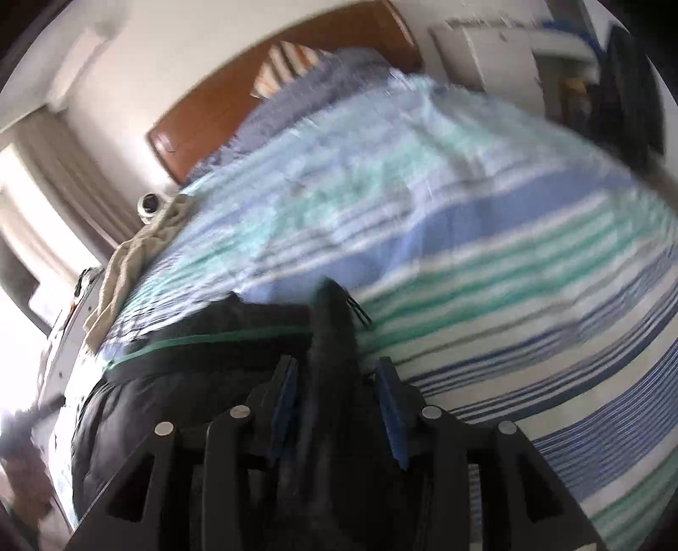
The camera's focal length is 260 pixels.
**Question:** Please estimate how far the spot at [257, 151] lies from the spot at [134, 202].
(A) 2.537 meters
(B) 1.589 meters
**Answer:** (B) 1.589 meters

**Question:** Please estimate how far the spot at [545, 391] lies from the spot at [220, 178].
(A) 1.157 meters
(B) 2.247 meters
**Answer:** (A) 1.157 meters

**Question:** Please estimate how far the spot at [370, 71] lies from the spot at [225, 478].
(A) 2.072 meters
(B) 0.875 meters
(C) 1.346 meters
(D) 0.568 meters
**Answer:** (C) 1.346 meters

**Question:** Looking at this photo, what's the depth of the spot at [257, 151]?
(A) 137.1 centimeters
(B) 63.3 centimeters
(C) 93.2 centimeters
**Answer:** (C) 93.2 centimeters

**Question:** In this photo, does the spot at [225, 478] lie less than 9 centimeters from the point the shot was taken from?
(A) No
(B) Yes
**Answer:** (B) Yes

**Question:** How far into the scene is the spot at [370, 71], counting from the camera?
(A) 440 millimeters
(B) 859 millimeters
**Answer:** (B) 859 millimeters

